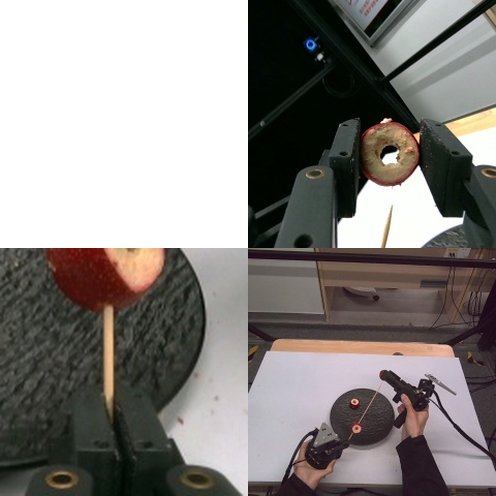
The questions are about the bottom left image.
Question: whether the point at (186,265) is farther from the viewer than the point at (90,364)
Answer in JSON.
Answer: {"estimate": true}

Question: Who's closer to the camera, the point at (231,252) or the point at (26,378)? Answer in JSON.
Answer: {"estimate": "point at (26,378)"}

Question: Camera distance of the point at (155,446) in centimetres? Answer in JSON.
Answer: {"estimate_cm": 7.8}

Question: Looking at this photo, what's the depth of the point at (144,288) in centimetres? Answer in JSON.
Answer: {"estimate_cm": 9.7}

